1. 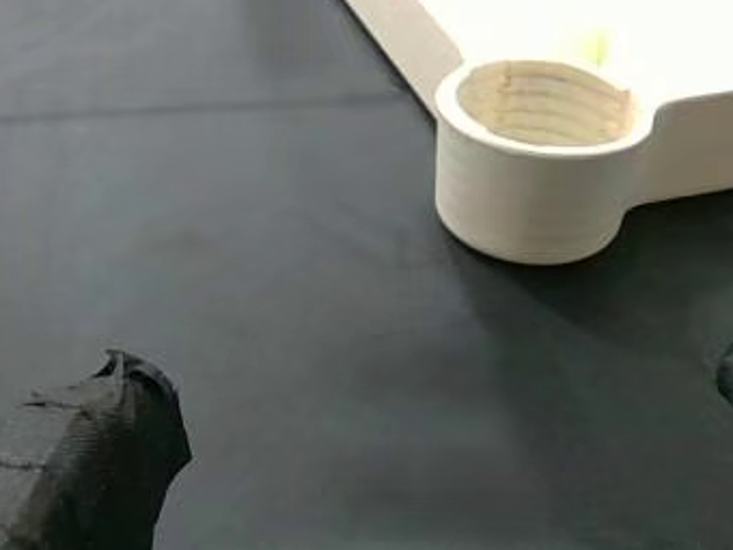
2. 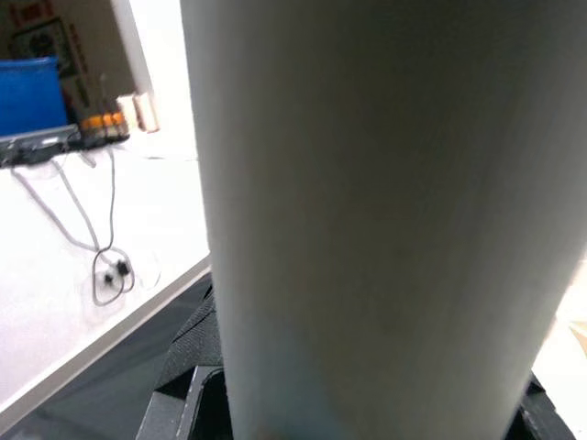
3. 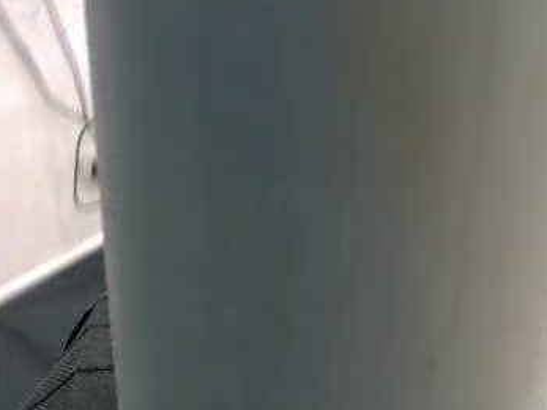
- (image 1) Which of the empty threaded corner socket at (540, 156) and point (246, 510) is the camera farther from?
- the empty threaded corner socket at (540, 156)
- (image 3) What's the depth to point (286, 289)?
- 0.048 m
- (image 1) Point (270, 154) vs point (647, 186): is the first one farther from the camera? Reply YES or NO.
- YES
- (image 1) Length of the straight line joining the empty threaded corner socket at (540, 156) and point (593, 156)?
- 0.012 m
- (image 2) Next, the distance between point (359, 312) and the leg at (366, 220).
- 0.013 m
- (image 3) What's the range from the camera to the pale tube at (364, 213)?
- 0.046 m
